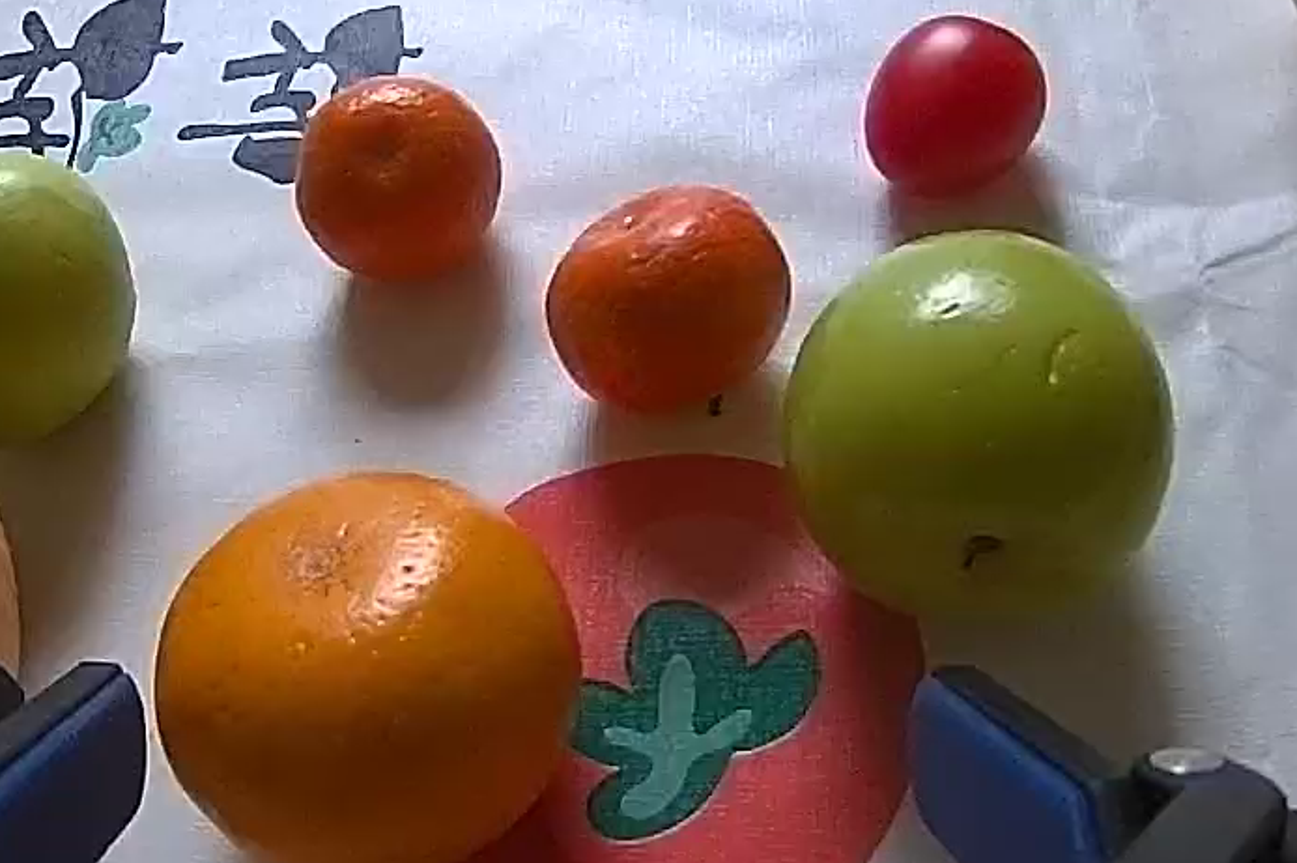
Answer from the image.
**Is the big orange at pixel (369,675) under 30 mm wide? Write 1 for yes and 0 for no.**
0

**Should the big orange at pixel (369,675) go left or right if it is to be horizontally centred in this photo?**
right

